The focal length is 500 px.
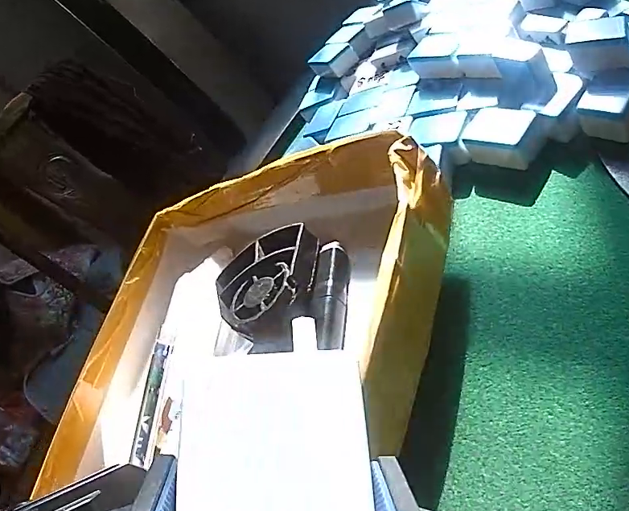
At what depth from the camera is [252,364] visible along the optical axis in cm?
11.9

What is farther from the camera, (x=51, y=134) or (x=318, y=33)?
(x=318, y=33)

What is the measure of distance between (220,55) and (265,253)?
1.75 m

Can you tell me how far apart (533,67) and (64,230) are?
5.670 ft

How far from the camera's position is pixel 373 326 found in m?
0.17

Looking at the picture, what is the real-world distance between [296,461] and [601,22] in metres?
0.29

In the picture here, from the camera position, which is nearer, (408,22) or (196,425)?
(196,425)

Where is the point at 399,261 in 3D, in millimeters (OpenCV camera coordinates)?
(33, 2, 189)

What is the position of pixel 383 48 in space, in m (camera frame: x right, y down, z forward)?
(0.063, -0.186, 0.413)

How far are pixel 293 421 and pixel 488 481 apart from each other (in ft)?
0.36

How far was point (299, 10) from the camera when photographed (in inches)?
62.48

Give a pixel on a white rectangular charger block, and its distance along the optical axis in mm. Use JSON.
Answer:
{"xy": [279, 461], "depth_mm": 102}

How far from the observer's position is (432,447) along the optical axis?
7.72 inches

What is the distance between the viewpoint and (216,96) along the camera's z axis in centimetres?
178.7

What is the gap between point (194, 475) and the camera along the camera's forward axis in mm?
99

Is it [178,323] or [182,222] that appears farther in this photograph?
[182,222]

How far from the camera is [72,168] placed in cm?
98.6

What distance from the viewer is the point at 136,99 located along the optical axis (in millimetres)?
1090
